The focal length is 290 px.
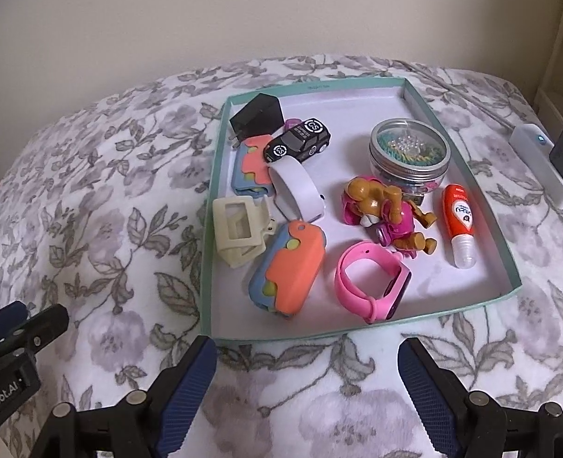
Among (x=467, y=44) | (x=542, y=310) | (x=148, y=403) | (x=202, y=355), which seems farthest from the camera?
(x=467, y=44)

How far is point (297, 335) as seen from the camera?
0.17 metres

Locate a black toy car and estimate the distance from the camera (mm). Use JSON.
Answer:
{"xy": [297, 143], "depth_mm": 249}

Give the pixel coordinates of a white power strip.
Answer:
(546, 162)

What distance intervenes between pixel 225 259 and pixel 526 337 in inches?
9.78

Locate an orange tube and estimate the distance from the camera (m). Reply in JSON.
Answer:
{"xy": [457, 222], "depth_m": 0.194}

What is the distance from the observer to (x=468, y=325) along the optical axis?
0.554ft

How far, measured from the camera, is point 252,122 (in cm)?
28.0

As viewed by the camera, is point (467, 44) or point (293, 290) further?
point (467, 44)

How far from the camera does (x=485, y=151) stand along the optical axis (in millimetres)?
262

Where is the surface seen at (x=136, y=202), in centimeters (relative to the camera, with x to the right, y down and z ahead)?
(-16.7, -3.4, 30.0)

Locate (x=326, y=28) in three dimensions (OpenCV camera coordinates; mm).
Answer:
(68, -349, 401)

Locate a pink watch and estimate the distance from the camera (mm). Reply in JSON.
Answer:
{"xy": [369, 283], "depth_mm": 200}

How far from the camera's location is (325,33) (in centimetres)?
40.9

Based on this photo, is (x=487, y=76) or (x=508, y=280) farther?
(x=487, y=76)

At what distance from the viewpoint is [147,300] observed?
0.23 metres

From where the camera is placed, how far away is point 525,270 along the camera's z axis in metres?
0.18

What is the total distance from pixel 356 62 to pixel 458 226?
34.4 centimetres

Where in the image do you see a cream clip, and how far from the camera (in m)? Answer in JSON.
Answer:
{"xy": [239, 227], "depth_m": 0.215}

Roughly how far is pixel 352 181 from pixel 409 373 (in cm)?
14.5

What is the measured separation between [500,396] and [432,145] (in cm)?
20.7

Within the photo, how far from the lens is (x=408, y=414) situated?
5.68 inches

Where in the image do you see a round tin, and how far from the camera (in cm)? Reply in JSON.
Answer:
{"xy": [409, 153], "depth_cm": 20.6}
